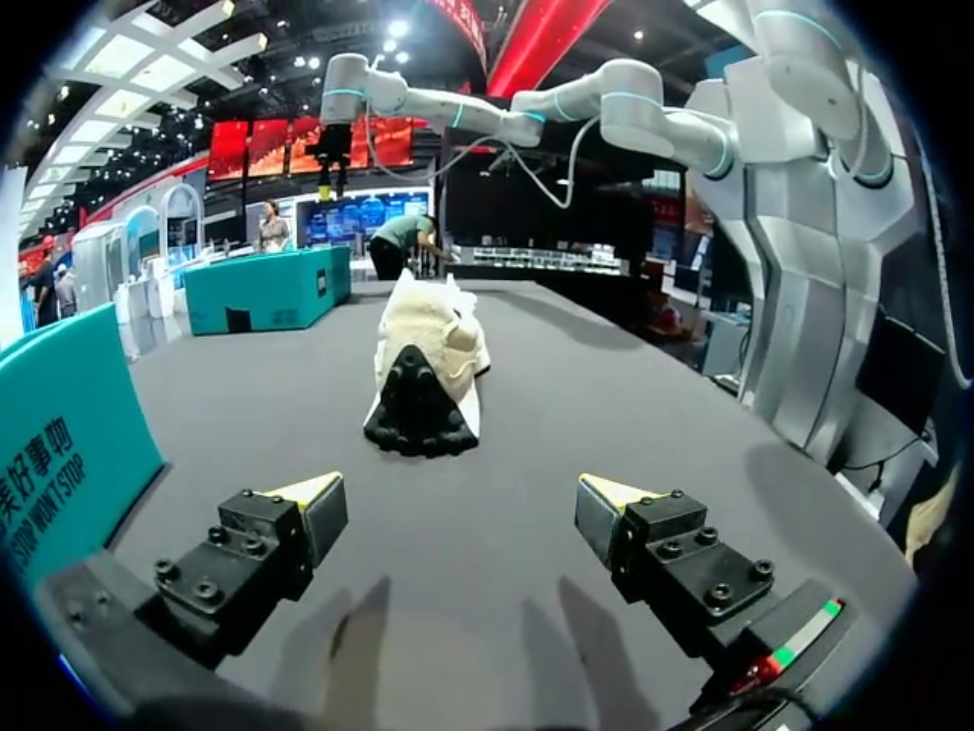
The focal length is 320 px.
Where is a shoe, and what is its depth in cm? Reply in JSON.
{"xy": [431, 357], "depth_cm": 21.2}
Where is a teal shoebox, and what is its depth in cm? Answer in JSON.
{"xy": [259, 293], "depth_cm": 48.5}
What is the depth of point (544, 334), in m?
0.535
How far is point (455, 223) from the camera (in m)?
2.474
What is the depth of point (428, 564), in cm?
14.3
